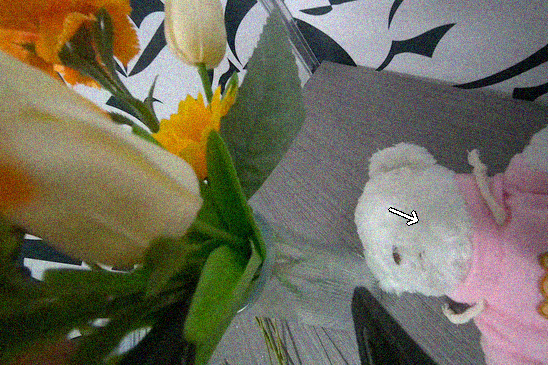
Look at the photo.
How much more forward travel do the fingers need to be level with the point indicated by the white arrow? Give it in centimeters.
8.0
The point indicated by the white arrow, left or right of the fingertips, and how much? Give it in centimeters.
right 10.5
